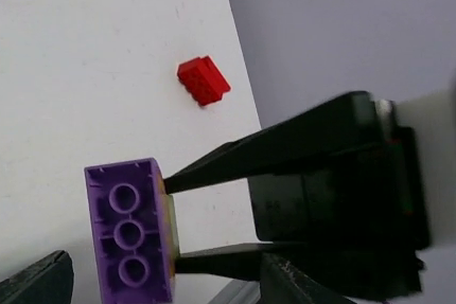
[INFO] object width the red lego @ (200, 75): 48 mm.
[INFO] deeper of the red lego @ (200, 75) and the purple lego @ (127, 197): The red lego.
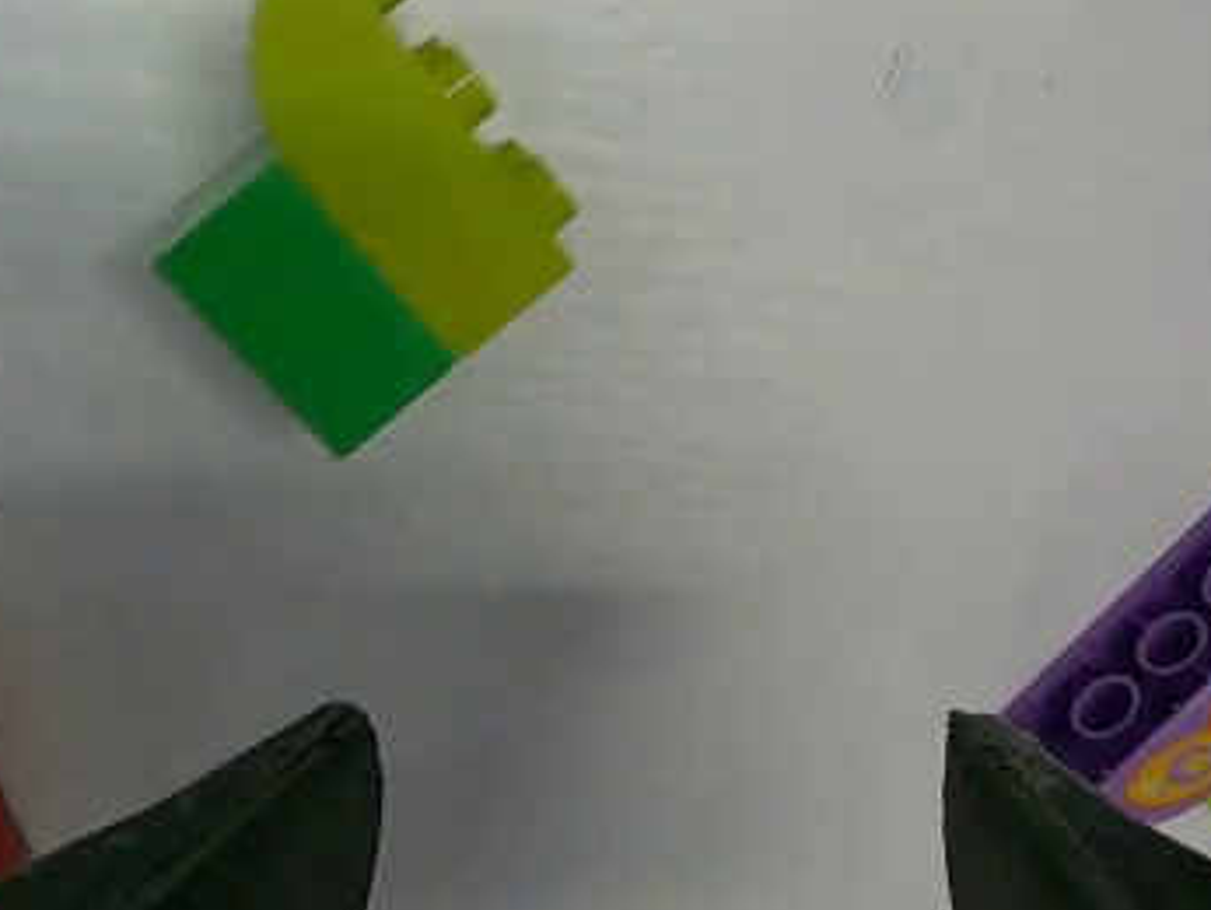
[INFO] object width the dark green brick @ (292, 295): 19 mm.
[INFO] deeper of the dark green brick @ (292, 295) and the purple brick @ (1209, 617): The purple brick.
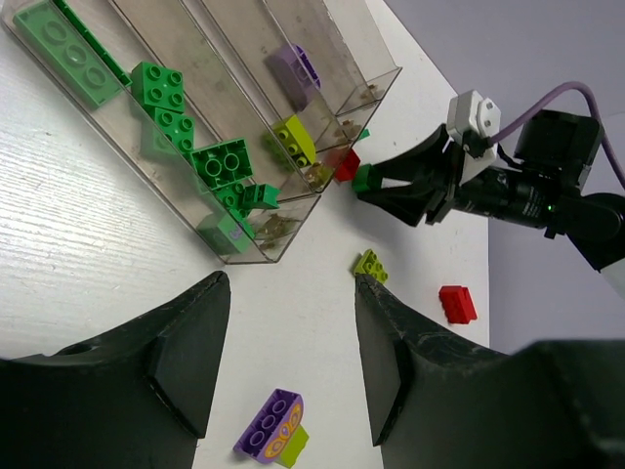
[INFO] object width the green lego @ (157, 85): 36 mm.
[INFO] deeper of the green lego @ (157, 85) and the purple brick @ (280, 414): The purple brick.
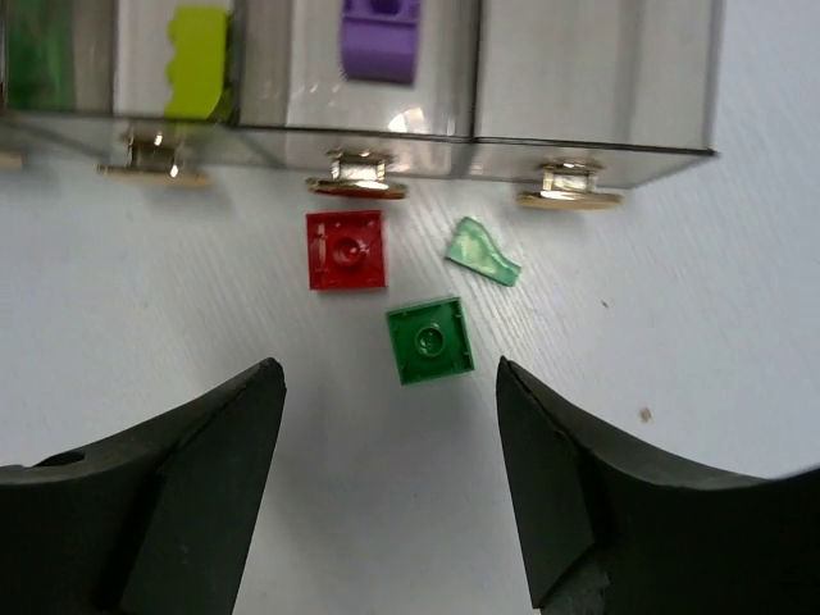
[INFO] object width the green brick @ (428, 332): 31 mm.
